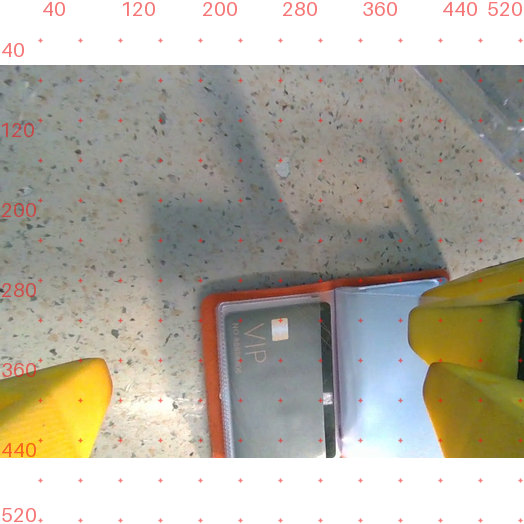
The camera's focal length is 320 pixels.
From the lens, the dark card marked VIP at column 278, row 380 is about 0.17 m away.
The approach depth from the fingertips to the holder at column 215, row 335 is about 0.06 m.
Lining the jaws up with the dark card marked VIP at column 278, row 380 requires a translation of 0.01 m to the right and 0.06 m down.
